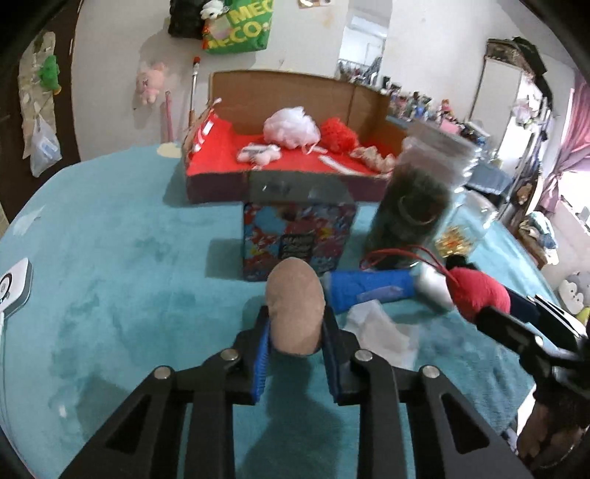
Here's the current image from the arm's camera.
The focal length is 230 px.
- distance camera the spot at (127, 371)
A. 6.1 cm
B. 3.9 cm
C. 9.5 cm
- C.
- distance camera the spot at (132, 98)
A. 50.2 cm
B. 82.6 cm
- B.
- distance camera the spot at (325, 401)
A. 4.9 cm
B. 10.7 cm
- B.
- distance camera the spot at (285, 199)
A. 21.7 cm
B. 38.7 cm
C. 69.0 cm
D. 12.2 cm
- D.
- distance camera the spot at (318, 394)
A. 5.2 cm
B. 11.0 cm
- B.
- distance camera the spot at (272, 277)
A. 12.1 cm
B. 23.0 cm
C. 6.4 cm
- A.
